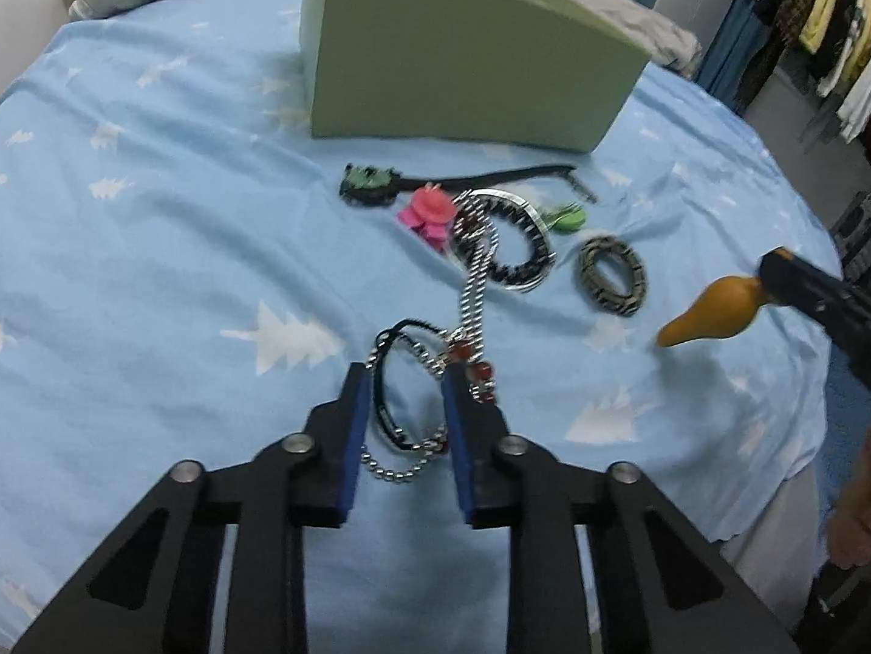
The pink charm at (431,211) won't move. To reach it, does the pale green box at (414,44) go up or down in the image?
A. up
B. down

B. down

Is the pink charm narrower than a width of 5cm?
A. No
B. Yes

B. Yes

